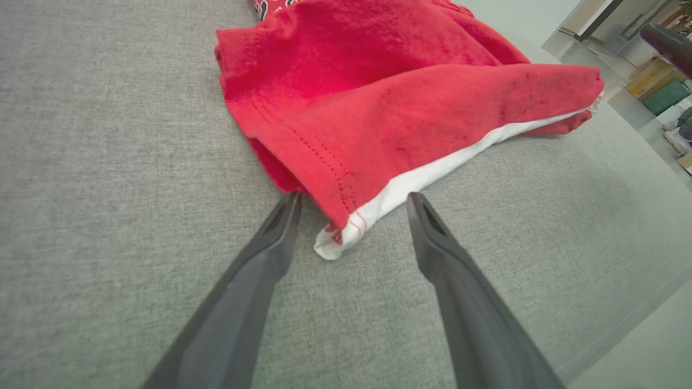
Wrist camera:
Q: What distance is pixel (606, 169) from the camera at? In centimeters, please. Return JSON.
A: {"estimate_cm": 27.0}
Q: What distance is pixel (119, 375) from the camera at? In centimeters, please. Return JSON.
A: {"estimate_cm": 7.6}
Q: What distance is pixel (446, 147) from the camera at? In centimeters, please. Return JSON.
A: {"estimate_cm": 15.7}
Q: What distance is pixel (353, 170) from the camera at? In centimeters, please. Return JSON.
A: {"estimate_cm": 10.9}
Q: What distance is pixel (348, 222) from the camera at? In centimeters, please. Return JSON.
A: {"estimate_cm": 10.4}
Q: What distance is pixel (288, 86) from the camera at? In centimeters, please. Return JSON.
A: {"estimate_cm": 14.7}
